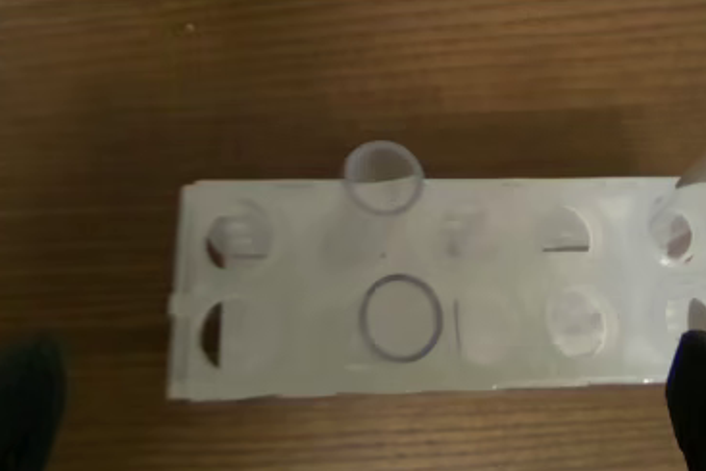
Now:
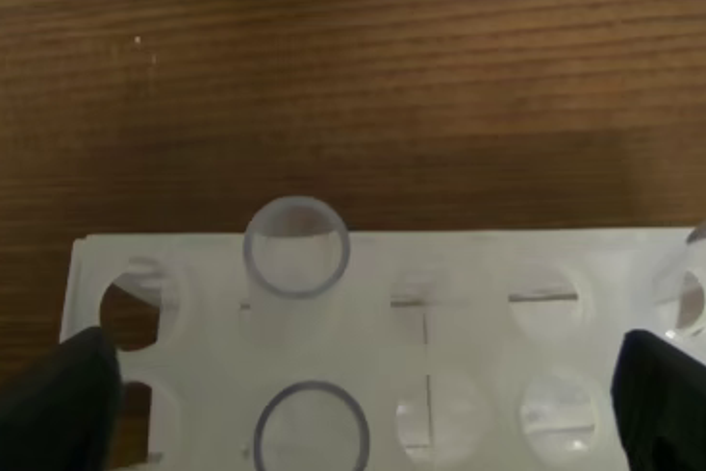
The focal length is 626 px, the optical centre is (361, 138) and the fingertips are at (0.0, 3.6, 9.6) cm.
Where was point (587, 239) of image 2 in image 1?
[597, 185]
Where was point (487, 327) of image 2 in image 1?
[517, 254]
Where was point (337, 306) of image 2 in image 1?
[408, 228]
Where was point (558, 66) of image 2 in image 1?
[566, 51]
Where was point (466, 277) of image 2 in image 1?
[498, 218]
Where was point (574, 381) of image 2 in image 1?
[587, 296]
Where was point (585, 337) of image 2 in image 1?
[596, 264]
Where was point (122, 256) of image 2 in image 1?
[226, 198]
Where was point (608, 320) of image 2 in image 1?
[614, 251]
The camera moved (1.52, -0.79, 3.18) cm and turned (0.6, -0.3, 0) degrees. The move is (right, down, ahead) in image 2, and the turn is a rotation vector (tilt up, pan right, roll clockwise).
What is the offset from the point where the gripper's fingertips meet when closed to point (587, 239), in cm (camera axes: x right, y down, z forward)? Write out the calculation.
Match in image 1: (597, 185)
Lens distortion: small
With the camera's turn undone = (597, 185) rotated by (-0.6, 0.3, 0) degrees = (601, 192)
Disparity in y = 192 - 239 = -47 px
Pixels from centre = 192 - 138 = 54 px
Depth = (focal length * move down - pixels from centre * move ahead) / disparity = (626 * (-0.79) - 54 * 3.18) / (-47) = (-494.54 - 171.72) / (-47) = -666.26 / (-47) = 14.2 cm
Right of the camera = (x - centre x) * depth / focal length = (587 - 361) * 14.2 / 626 = 5.1 cm
Down from the camera = (y - centre y) * depth / focal length = (239 - 138) * 14.2 / 626 = 2.3 cm
Offset = (right, down, depth) - fingertips = (5.1, 2.3, 14.2) - (0.0, 3.6, 9.6) = (5.1, -1.3, 4.6) cm
Between the fingers? no
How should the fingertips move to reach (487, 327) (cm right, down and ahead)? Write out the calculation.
Match in image 1: (517, 254)
Lens distortion: small
With the camera's turn undone = (517, 254) rotated by (-0.6, 0.3, 0) degrees = (521, 261)
Disparity in y = 261 - 327 = -66 px
Pixels from centre = 261 - 138 = 123 px
Depth = (focal length * move down - pixels from centre * move ahead) / disparity = (626 * (-0.79) - 123 * 3.18) / (-66) = (-494.54 - 391.14) / (-66) = -885.68 / (-66) = 13.4 cm
Right of the camera = (x - centre x) * depth / focal length = (487 - 361) * 13.4 / 626 = 2.7 cm
Down from the camera = (y - centre y) * depth / focal length = (327 - 138) * 13.4 / 626 = 4.0 cm
Offset = (right, down, depth) - fingertips = (2.7, 4.0, 13.4) - (0.0, 3.6, 9.6) = (2.7, 0.4, 3.8) cm
Between the fingers? no
